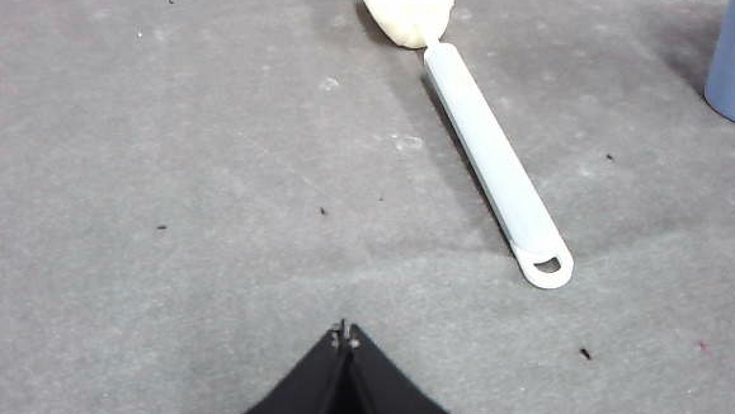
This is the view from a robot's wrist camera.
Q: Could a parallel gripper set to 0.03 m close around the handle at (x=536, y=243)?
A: Yes.
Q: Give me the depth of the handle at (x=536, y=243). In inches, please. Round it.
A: 9 in.
